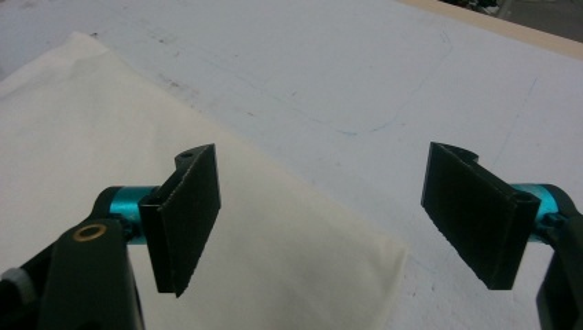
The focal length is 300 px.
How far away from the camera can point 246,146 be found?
0.20 m

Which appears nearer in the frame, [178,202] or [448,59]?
[178,202]

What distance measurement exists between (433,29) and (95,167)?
31.6 cm

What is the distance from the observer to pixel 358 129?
0.21m

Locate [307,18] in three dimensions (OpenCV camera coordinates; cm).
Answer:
(1.7, -15.1, 30.8)

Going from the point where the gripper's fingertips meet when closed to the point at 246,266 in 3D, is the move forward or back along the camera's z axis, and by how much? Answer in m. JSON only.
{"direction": "forward", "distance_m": 0.045}

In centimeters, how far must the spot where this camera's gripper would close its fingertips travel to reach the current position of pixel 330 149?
9.4

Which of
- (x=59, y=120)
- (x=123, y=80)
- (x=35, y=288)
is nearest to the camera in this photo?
(x=35, y=288)

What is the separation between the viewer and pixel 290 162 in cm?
19.7

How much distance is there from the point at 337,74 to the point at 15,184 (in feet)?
0.79

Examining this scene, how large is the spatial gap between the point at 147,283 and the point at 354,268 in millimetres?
106

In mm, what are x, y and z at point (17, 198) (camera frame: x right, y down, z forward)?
(-171, 21, 185)

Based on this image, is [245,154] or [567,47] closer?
[245,154]

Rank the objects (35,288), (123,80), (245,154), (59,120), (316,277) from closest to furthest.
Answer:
(35,288) < (316,277) < (245,154) < (59,120) < (123,80)

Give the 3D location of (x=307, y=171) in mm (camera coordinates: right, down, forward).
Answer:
(10, 4, 193)

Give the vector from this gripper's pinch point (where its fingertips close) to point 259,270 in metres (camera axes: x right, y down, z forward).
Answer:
(-0.025, 0.049, 0.044)

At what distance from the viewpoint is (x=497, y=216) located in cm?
7.3

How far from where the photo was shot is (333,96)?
235 mm

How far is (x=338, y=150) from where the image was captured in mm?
203

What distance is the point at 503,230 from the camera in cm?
7.1

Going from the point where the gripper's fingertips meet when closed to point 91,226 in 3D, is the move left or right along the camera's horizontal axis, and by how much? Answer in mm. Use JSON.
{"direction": "left", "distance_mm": 55}

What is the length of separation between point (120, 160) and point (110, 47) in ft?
0.50

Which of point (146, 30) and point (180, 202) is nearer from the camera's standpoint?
point (180, 202)

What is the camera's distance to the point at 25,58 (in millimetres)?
282

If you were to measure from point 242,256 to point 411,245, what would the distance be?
3.65 inches

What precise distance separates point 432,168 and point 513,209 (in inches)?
1.32

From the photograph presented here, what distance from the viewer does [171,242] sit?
0.07 m
